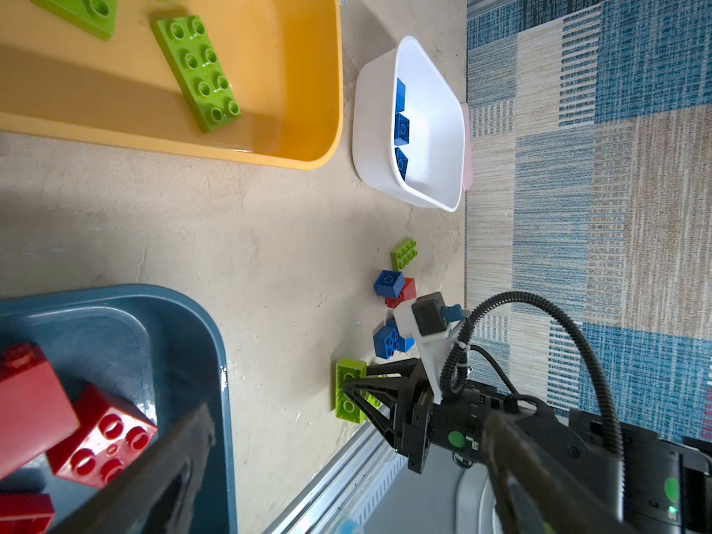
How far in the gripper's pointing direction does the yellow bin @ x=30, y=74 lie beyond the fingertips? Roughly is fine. roughly 11 cm
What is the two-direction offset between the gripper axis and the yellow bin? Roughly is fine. 16 cm to the left, then 10 cm up
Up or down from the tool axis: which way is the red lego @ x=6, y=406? down
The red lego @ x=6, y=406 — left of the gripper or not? yep
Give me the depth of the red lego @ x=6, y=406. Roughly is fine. roughly 13 cm
